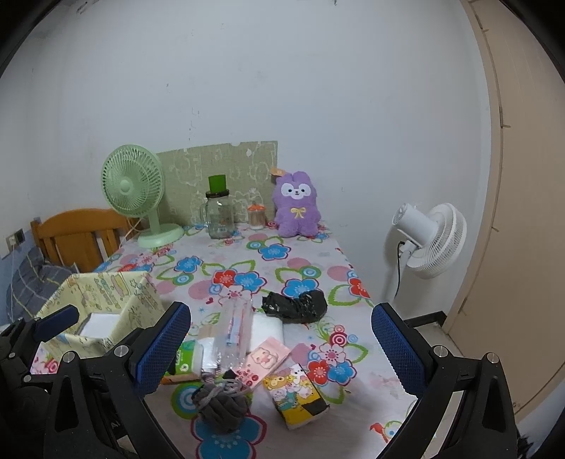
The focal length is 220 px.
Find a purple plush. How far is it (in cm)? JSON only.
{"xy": [296, 204], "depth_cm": 63.1}
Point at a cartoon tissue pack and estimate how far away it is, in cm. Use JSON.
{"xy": [296, 395], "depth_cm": 19.5}
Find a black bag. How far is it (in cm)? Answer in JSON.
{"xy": [295, 303], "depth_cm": 32.3}
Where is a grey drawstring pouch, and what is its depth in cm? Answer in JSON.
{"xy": [221, 404], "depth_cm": 17.4}
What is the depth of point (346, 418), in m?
0.178
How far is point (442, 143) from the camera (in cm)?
65.9
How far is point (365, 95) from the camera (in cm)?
59.5
